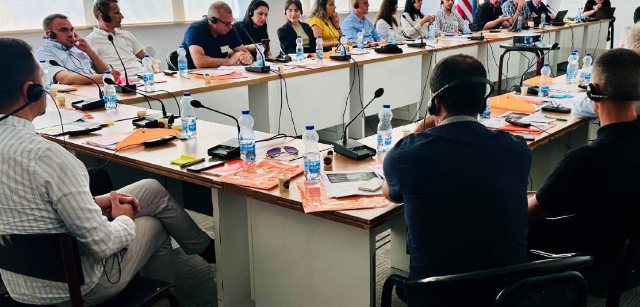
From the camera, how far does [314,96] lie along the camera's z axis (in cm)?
463

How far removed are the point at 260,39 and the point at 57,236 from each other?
13.7 ft

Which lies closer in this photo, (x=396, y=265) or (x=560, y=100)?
(x=396, y=265)

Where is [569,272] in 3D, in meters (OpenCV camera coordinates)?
(0.58, 0.27, 1.32)

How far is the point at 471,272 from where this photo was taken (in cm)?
136

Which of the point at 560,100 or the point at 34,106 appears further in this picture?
the point at 560,100

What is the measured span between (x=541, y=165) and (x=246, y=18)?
10.4ft

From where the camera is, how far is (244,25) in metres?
5.52

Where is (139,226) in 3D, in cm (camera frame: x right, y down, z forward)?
(-62, 25, 212)

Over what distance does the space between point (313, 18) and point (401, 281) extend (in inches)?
197

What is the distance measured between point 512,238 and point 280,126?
310 centimetres

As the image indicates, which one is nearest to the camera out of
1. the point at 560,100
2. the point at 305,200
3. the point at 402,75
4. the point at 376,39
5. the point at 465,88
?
the point at 465,88

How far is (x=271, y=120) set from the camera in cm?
433

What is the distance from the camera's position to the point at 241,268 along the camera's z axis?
2.34m

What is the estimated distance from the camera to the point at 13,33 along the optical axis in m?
5.60

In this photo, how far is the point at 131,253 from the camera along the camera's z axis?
2.00m

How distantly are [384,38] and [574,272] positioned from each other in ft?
18.7

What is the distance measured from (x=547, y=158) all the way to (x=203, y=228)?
207cm

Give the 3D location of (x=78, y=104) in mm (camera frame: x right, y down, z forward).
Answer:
(-1313, -270, 3363)

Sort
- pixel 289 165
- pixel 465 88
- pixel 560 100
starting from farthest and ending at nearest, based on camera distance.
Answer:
1. pixel 560 100
2. pixel 289 165
3. pixel 465 88

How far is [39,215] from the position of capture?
1.71 meters

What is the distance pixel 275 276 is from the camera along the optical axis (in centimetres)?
211

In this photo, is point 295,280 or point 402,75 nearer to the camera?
point 295,280
